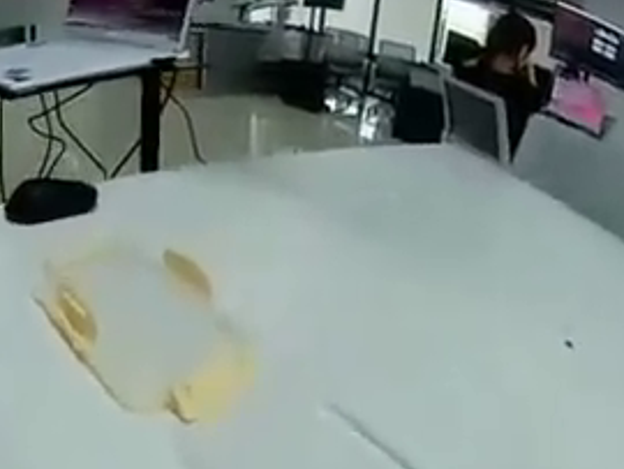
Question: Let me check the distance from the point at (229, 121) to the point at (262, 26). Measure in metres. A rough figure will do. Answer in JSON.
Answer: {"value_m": 1.5}

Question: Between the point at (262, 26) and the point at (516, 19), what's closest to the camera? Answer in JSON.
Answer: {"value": "point at (516, 19)"}

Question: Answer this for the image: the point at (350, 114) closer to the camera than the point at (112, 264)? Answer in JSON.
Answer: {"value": false}

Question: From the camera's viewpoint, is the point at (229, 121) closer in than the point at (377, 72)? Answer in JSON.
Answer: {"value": true}

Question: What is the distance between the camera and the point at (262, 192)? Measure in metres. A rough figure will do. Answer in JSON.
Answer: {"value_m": 0.6}

